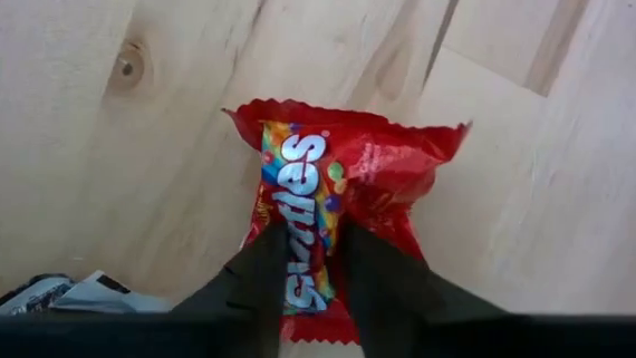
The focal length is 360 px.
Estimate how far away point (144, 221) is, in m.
0.099
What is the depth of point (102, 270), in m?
0.098
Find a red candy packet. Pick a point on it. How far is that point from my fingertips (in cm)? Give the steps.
Where the fingertips would meet: at (315, 238), depth ≈ 11.0 cm
Red candy packet: at (349, 164), depth ≈ 8.6 cm
Ahead = object depth − fingertip depth = 8.6 − 11.0 = -2.4 cm
Right of the fingertips ≈ 0.6 cm
Down from the fingertips ≈ -2.2 cm
Straight-line distance = √(ahead² + right² + down²) = √((-2.4)² + 0.6² + (-2.2)²) = 3.3 cm
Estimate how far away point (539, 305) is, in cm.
12.5
